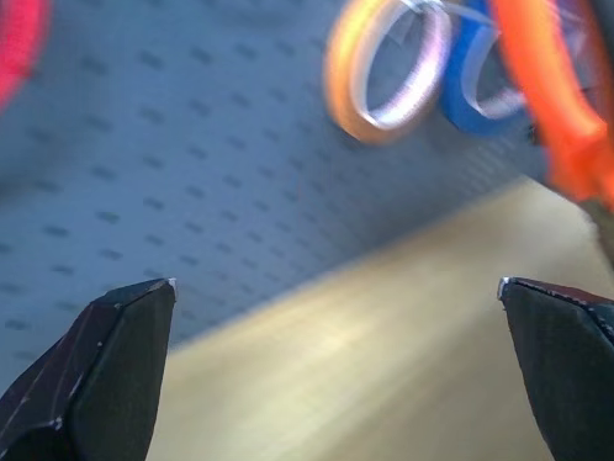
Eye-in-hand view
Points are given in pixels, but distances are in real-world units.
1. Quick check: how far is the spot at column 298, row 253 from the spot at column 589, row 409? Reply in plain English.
Approximately 285 mm.
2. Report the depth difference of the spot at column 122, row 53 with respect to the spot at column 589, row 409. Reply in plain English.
115 mm farther.
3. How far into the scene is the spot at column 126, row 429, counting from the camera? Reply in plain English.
74 mm, roughly.
